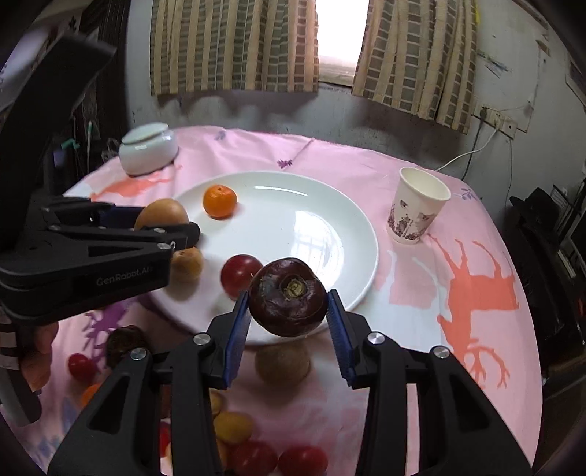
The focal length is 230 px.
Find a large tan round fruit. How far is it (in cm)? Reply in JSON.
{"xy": [160, 214], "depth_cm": 14.2}
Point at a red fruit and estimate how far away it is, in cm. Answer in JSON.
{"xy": [240, 275], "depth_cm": 17.8}
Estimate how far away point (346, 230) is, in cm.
26.4
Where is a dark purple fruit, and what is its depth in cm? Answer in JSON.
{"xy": [288, 296], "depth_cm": 10.6}
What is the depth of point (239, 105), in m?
0.925
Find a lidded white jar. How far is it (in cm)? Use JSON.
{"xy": [148, 147], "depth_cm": 35.0}
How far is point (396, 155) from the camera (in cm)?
86.2
